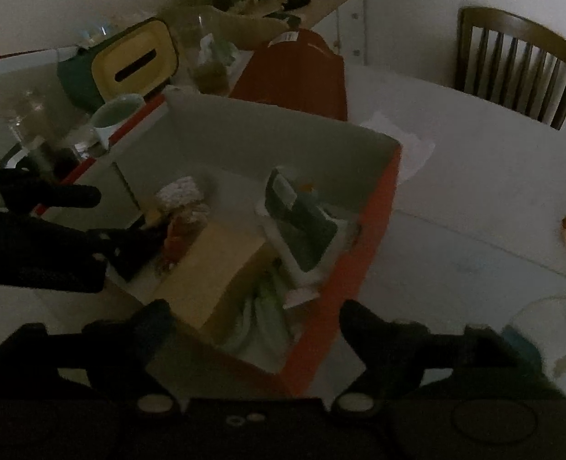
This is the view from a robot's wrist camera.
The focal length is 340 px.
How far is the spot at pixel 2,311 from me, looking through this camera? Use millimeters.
308 millimeters from the camera.

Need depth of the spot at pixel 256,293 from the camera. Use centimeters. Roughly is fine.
Maybe 28 centimeters.

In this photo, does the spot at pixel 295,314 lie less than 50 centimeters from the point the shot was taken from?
Yep

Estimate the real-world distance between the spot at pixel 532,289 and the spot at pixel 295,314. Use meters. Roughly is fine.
It's about 0.24 meters.

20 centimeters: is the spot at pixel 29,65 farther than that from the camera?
Yep

